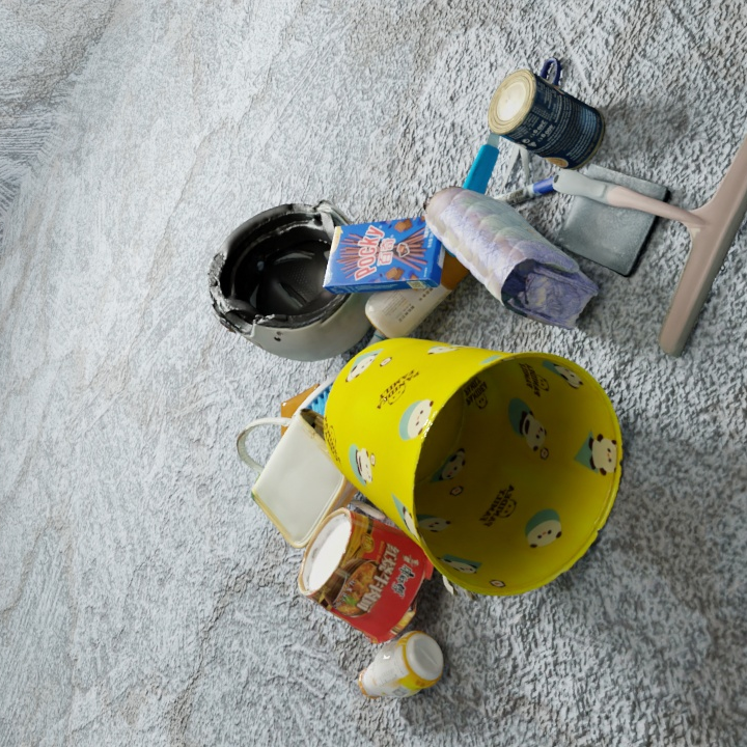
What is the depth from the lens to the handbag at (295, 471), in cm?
125.5
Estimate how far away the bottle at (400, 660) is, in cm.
106.7
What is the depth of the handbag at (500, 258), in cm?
102.6
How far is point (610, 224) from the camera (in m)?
0.991
